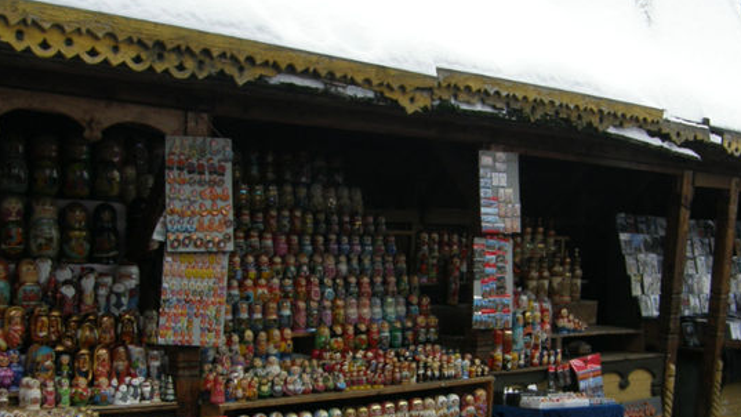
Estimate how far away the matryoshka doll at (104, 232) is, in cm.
549.6
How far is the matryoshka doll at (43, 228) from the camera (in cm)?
524.2
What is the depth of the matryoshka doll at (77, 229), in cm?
537.5
